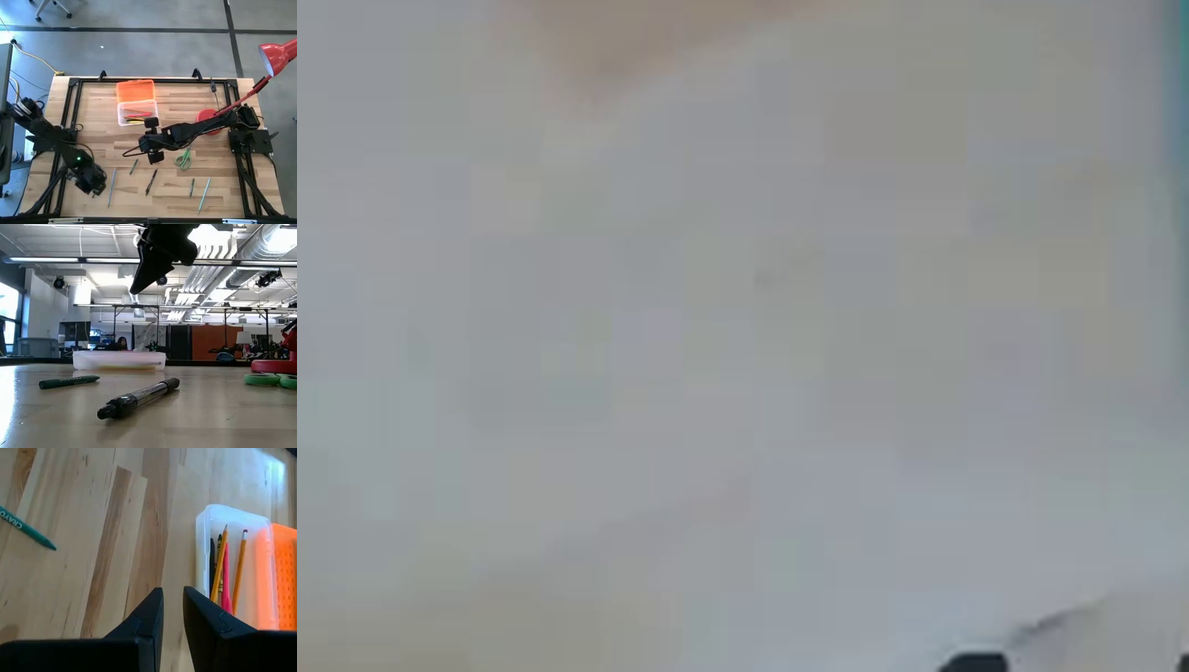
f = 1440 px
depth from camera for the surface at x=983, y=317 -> 0.130 metres
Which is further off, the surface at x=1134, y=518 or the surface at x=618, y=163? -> the surface at x=1134, y=518
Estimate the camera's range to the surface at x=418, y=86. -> 0.108 metres
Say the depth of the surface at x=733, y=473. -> 0.143 metres
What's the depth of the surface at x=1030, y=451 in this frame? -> 0.145 metres
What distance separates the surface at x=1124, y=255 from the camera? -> 0.125 metres
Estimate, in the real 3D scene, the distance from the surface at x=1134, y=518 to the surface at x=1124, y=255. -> 0.042 metres
